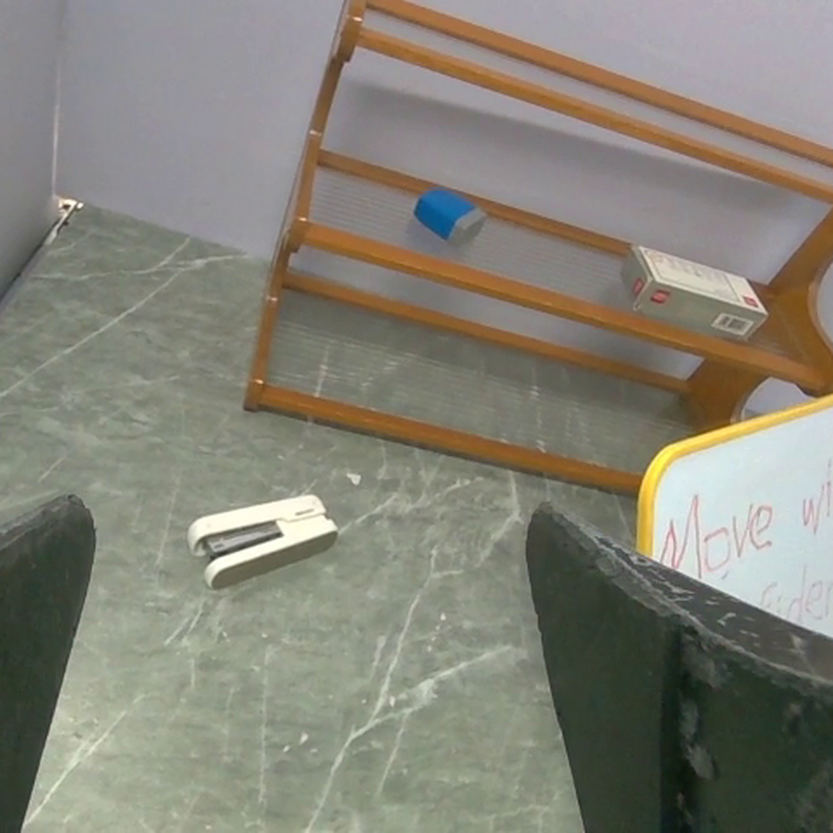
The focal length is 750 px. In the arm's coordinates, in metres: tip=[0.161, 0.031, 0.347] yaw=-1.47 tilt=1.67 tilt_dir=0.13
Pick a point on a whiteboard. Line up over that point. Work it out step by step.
Whiteboard: at (788, 498)
Where the gripper would land: below the picture
Gap right in the picture ≈ 0.318 m
Gap up in the picture ≈ 0.181 m
Picture right, in the arm's axes = (cos(yaw), sin(yaw)) = (cos(-1.47), sin(-1.47)) = (0.101, -0.995)
Picture up, in the arm's axes = (-sin(yaw), cos(yaw)) = (0.995, 0.101)
Move = gap right × picture right + gap up × picture up = 0.318 × (0.101, -0.995) + 0.181 × (0.995, 0.101) = (0.212, -0.298) m
Goal = tip + move = (0.161, 0.031) + (0.212, -0.298) = (0.373, -0.267) m
Length of the move = √(0.212² + (-0.298)²) = 0.366 m
Lined up already (within 0.02 m)? 0.366 ≥ 0.02, so no
